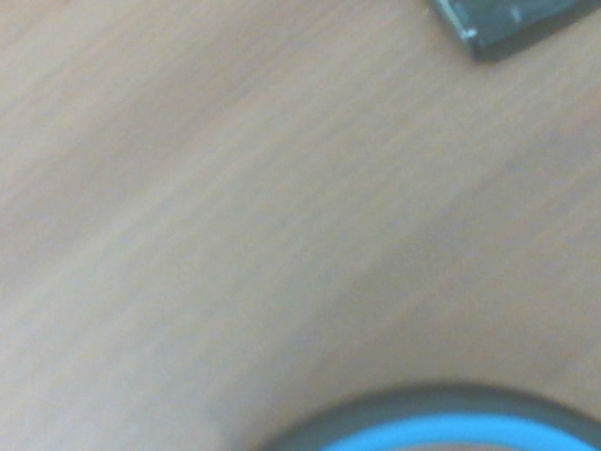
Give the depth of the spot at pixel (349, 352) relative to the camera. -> 0.259 meters
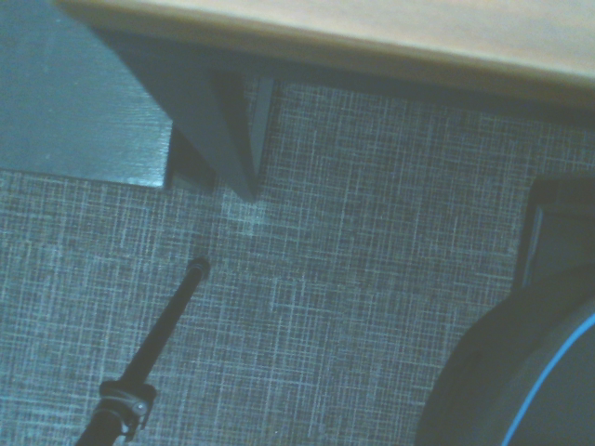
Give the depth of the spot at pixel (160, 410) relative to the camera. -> 0.815 meters
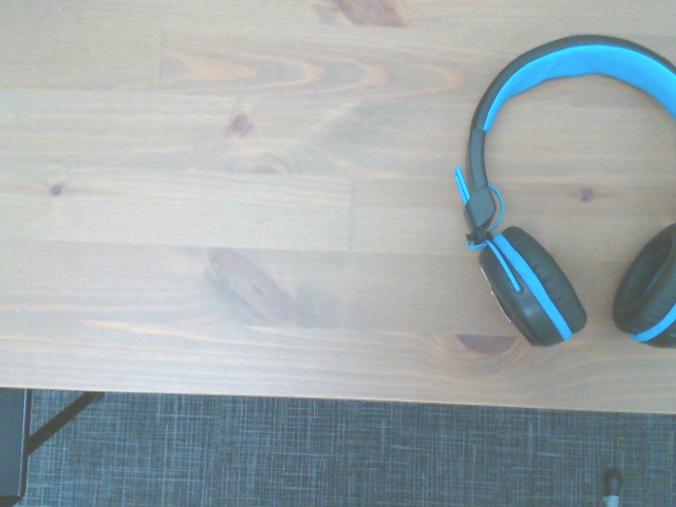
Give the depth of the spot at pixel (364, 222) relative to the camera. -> 0.377 meters
